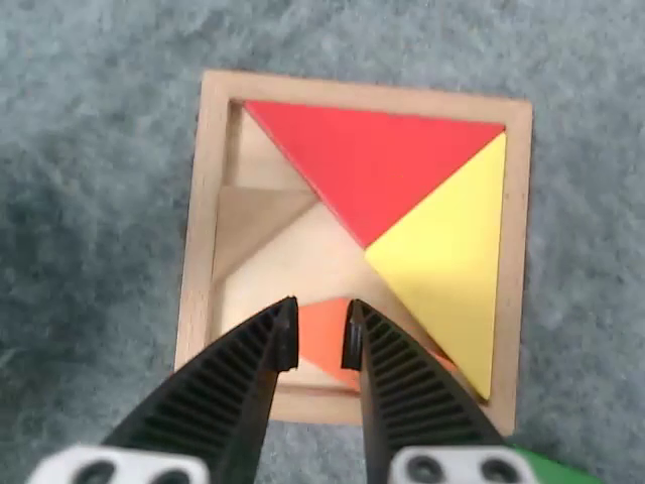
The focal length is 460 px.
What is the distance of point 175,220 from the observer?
16.7cm

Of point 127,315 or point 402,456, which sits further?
point 127,315

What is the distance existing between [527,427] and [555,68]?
0.439 feet

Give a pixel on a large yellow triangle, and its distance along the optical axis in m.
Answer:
(449, 261), 0.163 m

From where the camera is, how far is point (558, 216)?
17.1cm

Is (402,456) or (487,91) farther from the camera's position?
(487,91)

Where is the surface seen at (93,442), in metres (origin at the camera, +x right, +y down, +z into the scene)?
(-0.078, 0.072, 0.161)

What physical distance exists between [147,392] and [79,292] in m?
0.043

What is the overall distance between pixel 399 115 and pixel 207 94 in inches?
2.79

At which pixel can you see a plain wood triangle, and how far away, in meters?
(257, 218), 0.167 meters

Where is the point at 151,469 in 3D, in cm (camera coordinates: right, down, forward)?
(-2.6, 3.6, 7.1)

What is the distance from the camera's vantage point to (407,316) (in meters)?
0.166

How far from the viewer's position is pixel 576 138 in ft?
0.569

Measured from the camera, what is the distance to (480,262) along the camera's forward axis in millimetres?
163

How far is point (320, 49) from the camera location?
0.567 ft

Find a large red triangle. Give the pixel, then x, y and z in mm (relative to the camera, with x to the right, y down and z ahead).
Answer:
(373,166), at (20, -25, 165)

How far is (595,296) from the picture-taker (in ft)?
0.554

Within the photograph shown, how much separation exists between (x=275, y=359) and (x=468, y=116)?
115 millimetres

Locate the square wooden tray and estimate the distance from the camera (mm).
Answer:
[197,222], 165 mm

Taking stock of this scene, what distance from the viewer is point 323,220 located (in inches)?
6.65
